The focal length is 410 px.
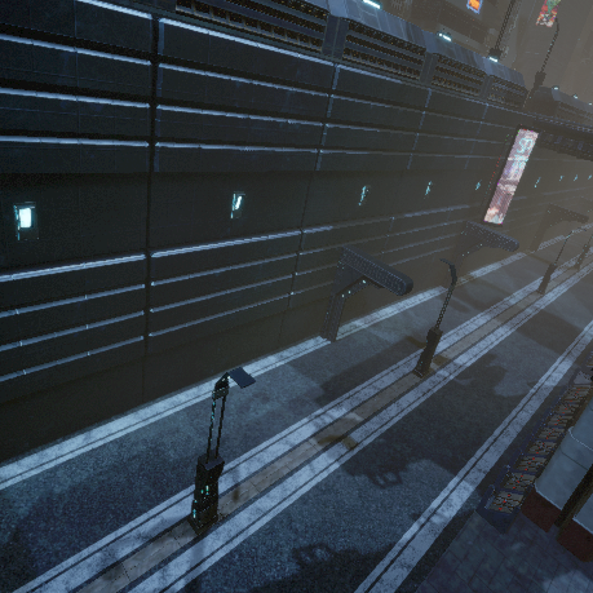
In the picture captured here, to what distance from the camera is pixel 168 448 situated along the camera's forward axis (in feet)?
45.8

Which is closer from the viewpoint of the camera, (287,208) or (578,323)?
(287,208)

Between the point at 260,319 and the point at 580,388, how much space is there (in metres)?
16.0

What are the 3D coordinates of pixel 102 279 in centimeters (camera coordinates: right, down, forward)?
(-513, -51, 1167)

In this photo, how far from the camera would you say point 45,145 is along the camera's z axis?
9.22m

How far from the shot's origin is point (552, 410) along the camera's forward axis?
16.7 m

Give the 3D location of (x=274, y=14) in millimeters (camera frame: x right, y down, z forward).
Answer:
(-611, -8205, 11530)

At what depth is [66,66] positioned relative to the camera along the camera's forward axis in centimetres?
870

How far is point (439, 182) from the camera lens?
21621 mm

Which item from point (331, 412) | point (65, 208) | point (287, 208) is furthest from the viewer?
point (331, 412)

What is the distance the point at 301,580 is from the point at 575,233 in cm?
5444

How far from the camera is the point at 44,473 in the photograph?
1275cm

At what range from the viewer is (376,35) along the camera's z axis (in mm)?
14188

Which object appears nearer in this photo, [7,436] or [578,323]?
[7,436]

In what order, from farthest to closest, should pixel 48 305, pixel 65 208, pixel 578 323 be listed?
pixel 578 323, pixel 48 305, pixel 65 208

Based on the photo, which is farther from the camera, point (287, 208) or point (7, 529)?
point (287, 208)

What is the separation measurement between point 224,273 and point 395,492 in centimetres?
920

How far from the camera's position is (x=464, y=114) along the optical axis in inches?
769

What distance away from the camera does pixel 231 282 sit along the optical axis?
14839 millimetres

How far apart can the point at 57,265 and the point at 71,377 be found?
11.6 feet

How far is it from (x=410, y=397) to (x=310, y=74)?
43.5ft

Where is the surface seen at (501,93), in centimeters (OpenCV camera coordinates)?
(1184, -1170, 2191)

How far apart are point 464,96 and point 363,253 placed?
399 inches
